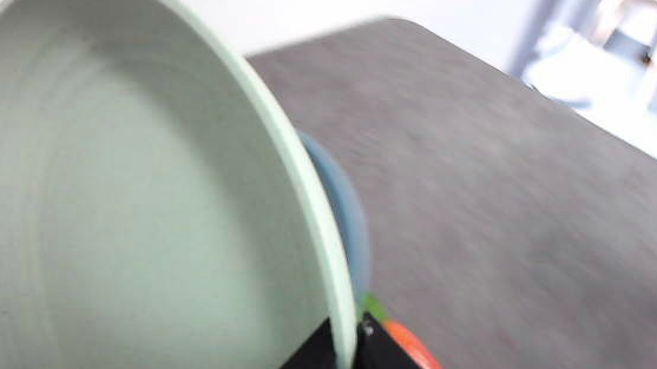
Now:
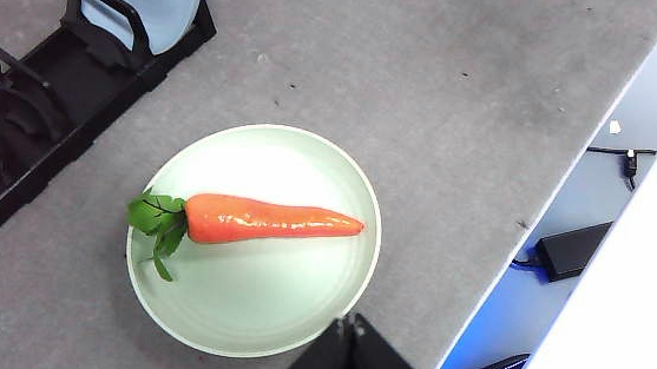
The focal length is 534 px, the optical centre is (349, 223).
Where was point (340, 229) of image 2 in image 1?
out of view
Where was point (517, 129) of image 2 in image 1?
out of view
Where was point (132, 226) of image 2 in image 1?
out of view
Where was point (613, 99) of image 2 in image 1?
out of view
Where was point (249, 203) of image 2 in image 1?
out of view
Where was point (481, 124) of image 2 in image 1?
out of view
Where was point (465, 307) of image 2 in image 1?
out of view
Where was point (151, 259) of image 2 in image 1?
out of view
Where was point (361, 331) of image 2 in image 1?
on the gripper
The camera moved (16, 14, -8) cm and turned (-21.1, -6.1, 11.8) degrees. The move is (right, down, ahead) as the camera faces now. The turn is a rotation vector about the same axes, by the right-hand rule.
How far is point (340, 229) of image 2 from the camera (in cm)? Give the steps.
Same point in image 1: out of view, so can't triangulate
Estimated depth ≈ 43.1 cm
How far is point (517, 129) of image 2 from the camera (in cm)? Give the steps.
Same point in image 1: out of view, so can't triangulate
Estimated depth ≈ 48.7 cm
